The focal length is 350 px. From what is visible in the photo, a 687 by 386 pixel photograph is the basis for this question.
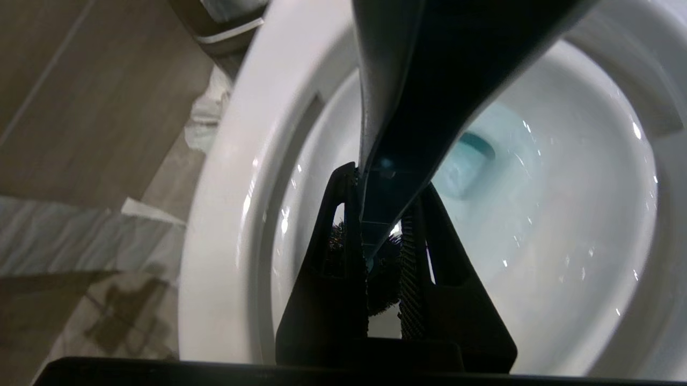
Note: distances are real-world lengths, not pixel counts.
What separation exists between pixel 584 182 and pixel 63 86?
0.611 metres

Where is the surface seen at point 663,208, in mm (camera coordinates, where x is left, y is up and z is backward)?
(-243, -10, -261)

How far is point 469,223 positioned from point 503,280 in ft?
0.229

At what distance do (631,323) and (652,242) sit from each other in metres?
0.066

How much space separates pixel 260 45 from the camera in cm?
23.5

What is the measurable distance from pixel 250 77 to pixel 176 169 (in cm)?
48.4

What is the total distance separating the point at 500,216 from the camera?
1.199ft

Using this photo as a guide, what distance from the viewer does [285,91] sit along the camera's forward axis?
231 mm

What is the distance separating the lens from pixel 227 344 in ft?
0.685

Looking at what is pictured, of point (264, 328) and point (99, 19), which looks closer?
point (264, 328)

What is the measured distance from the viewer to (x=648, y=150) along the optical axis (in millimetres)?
272

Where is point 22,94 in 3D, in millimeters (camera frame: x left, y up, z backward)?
(380, 119, -404)

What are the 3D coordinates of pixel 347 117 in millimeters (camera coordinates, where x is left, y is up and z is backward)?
(-2, 71, -316)

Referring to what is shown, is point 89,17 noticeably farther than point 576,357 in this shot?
Yes

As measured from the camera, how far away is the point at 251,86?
0.759ft

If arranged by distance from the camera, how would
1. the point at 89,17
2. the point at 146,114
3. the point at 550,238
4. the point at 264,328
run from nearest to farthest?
the point at 264,328 < the point at 550,238 < the point at 89,17 < the point at 146,114

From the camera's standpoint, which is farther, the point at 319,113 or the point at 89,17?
the point at 89,17

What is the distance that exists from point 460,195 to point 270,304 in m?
0.249

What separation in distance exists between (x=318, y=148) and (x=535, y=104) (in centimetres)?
21.5

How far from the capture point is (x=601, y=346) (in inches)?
9.84

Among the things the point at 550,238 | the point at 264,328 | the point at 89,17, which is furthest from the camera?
the point at 89,17

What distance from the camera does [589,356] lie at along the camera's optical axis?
0.252m

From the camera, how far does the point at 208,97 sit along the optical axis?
64.4 cm
